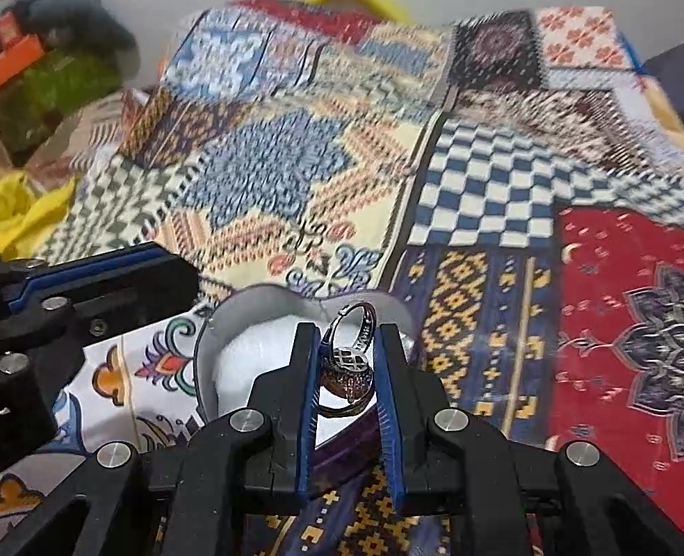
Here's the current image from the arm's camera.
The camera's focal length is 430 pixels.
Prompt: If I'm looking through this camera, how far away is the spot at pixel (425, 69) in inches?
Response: 21.9 inches

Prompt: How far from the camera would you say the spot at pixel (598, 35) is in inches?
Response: 18.5 inches

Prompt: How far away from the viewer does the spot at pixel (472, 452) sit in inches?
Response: 2.9 inches

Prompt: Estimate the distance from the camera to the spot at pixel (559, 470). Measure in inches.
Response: 2.7 inches

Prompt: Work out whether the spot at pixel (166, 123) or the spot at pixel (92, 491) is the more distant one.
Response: the spot at pixel (166, 123)

